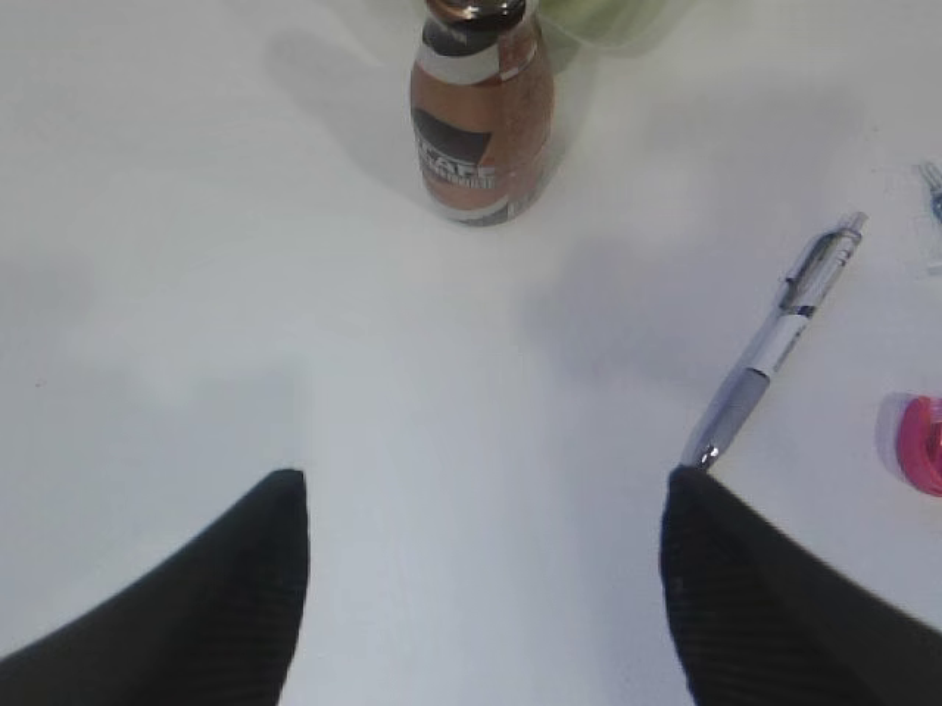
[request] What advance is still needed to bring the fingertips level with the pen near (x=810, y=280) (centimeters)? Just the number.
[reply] 21.8
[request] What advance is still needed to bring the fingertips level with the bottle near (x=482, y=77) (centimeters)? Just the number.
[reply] 15.9
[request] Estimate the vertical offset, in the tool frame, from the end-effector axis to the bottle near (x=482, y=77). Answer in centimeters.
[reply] 6.4 up
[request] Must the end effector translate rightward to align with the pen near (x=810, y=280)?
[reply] yes
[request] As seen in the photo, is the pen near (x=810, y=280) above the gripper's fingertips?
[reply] yes
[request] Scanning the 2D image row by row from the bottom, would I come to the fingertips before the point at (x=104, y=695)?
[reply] no
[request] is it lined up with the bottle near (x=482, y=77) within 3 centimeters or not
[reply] no
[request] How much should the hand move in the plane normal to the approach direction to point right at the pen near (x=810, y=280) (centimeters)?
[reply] 15.1 right, then 2.6 down
